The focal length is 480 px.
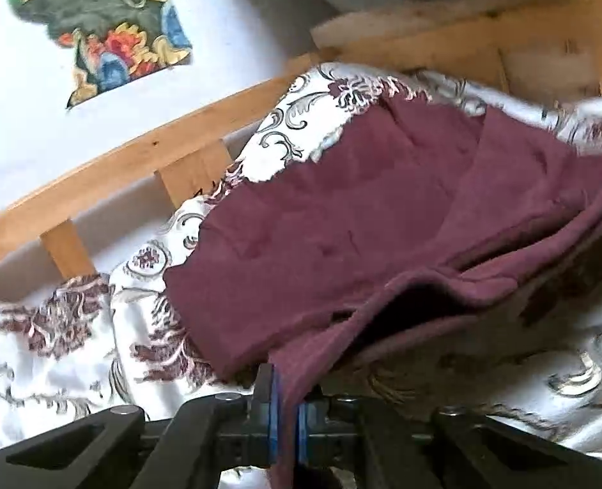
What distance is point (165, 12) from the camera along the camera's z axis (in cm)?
70.3

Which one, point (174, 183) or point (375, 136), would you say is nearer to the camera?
point (375, 136)

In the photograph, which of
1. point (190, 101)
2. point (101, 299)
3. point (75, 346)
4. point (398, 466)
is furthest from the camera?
point (190, 101)

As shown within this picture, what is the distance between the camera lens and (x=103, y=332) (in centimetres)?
48.2

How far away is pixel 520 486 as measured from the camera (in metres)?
0.06

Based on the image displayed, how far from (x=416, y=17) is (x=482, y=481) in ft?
2.42

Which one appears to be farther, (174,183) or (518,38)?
(174,183)

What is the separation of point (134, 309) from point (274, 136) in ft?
1.01

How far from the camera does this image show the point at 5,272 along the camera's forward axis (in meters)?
0.54

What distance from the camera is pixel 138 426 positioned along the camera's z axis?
0.296ft

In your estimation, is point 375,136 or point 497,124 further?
point 375,136

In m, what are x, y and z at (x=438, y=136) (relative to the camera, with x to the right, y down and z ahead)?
(0.166, -0.130, 0.550)

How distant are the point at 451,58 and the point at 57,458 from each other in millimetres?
703

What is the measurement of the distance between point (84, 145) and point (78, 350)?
32.2cm

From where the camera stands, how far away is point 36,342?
48.0 centimetres

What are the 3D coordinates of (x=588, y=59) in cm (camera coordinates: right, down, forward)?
(38.1, -24.8, 51.6)

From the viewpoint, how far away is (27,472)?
0.06 meters

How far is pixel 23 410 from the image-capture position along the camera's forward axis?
0.39 m

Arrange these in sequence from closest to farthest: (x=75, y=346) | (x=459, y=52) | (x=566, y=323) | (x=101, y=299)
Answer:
(x=566, y=323) → (x=75, y=346) → (x=101, y=299) → (x=459, y=52)

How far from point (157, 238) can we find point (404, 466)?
0.57 metres

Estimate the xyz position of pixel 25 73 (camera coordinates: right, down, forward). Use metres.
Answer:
(-0.394, -0.251, 0.575)

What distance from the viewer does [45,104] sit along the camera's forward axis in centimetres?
60.0

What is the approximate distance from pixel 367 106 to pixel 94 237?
1.340 ft
